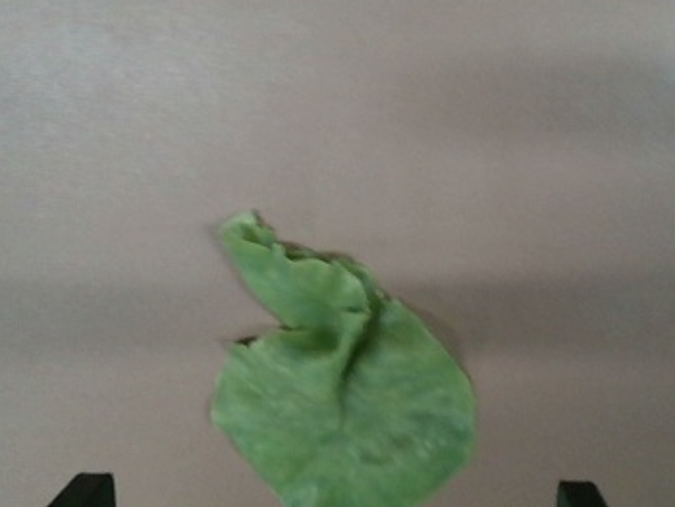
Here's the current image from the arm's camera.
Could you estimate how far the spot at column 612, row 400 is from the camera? approximately 31.9 cm
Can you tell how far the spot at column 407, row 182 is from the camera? approximately 30.2 cm
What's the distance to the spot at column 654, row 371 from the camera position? approximately 31.5 cm
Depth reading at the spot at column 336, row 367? approximately 30.5 cm
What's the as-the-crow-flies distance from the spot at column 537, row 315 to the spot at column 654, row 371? approximately 5.8 cm
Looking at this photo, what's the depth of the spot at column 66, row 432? approximately 33.5 cm
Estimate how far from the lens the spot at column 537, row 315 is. approximately 31.2 cm
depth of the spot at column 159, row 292 approximately 31.8 cm
